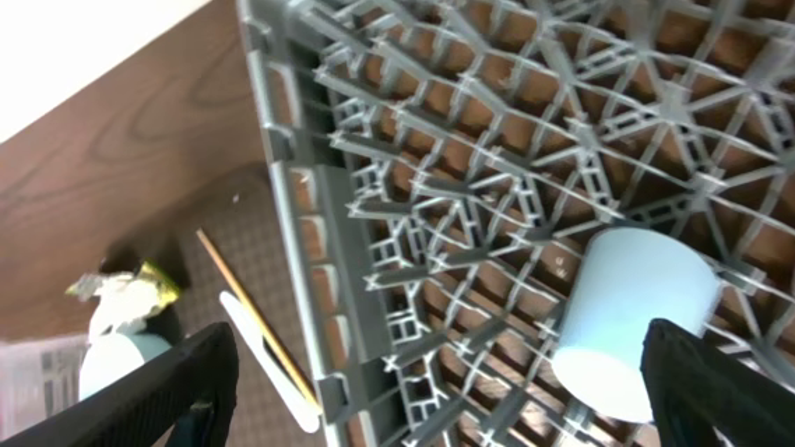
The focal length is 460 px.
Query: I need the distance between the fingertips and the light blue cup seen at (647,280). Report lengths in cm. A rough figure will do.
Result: 18
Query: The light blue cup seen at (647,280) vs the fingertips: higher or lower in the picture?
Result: higher
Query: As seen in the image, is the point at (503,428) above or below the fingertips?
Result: below
